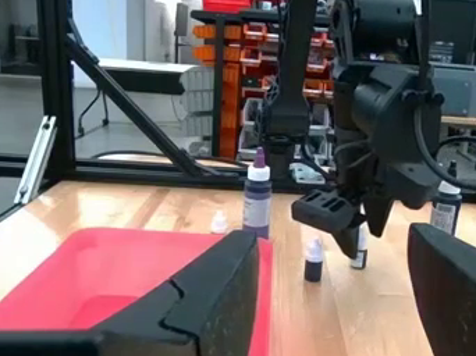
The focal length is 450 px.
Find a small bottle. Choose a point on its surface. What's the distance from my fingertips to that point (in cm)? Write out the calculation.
Where the fingertips would meet: at (332, 239), depth ≈ 10.9 cm
Small bottle: at (315, 245), depth ≈ 50.8 cm
Ahead = object depth - fingertip depth = 50.8 - 10.9 = 39.9 cm
Right of the fingertips ≈ 2.0 cm
Down from the fingertips ≈ 7.5 cm
Total distance = √(ahead² + right² + down²) = √(39.9² + 2.0² + 7.5²) = 40.6 cm
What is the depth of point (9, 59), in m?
4.055
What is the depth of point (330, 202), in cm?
44.3
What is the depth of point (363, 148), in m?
0.439
